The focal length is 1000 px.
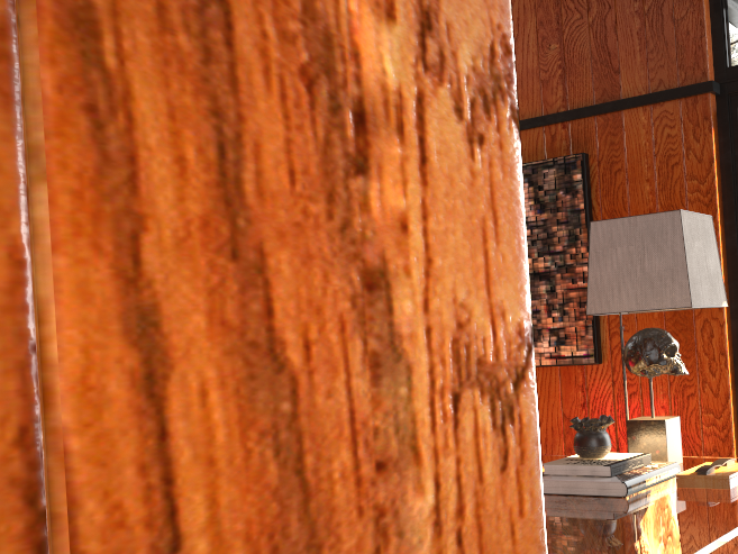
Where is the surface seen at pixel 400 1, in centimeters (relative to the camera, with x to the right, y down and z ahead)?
(1, -6, 23)

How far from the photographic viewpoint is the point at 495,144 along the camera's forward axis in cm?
26

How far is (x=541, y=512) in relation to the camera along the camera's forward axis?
26cm

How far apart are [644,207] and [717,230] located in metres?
0.31

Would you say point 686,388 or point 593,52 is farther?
point 593,52

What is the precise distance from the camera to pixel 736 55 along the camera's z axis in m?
3.88

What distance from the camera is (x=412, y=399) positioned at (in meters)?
0.22

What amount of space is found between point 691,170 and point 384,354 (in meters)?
3.91

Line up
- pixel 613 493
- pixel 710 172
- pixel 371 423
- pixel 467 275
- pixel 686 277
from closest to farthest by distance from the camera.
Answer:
pixel 371 423 → pixel 467 275 → pixel 613 493 → pixel 686 277 → pixel 710 172

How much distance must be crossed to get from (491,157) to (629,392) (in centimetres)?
393

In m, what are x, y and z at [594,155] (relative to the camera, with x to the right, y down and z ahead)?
(0.93, -0.50, 4.13)

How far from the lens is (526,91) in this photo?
171 inches

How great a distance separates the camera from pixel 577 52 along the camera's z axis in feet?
13.7

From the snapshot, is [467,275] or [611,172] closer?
[467,275]

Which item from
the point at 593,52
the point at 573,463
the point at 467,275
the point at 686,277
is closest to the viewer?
the point at 467,275

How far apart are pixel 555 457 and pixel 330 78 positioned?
10.4ft

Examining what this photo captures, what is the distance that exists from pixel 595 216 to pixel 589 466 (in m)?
1.81

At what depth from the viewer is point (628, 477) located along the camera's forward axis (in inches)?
97.0

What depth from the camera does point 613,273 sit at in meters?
2.87

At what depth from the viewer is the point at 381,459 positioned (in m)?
0.21

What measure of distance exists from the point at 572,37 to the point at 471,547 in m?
4.20

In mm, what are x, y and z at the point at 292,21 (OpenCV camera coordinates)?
(-15, -49, 196)

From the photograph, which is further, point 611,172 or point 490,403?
point 611,172
